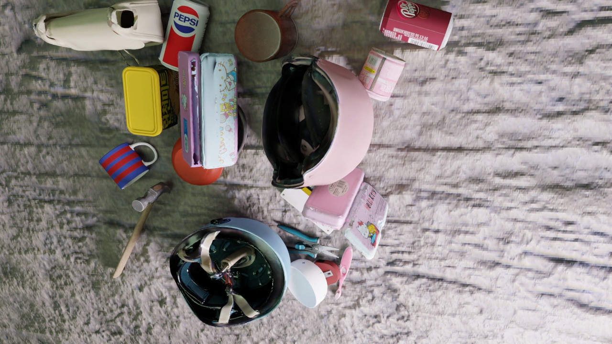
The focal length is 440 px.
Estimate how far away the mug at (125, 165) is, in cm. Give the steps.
Edge pixels: (110, 177), (151, 145)
True span ≈ 11.5 cm
Apparent span = sqrt((151 - 110)^2 + (177 - 145)^2) = 52 px
Distance from the camera = focal length * true span / apparent span = 440 * 11.5 / 52 = 97.3 cm
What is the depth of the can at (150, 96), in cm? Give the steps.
Edge pixels: (151, 65), (151, 136)
True span ≈ 14.3 cm
Apparent span = 136 - 65 = 71 px
Distance from the camera = focal length * true span / apparent span = 440 * 14.3 / 71 = 88.6 cm
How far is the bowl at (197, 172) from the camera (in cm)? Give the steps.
Edge pixels: (172, 148), (217, 179)
True span ≈ 11.8 cm
Apparent span = sqrt((217 - 172)^2 + (179 - 148)^2) = 55 px
Distance from the camera = focal length * true span / apparent span = 440 * 11.8 / 55 = 94.4 cm
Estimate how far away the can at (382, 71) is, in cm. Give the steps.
Edge pixels: (390, 54), (371, 98)
True span ≈ 8.5 cm
Apparent span = sqrt((390 - 371)^2 + (98 - 54)^2) = 48 px
Distance from the camera = focal length * true span / apparent span = 440 * 8.5 / 48 = 77.9 cm
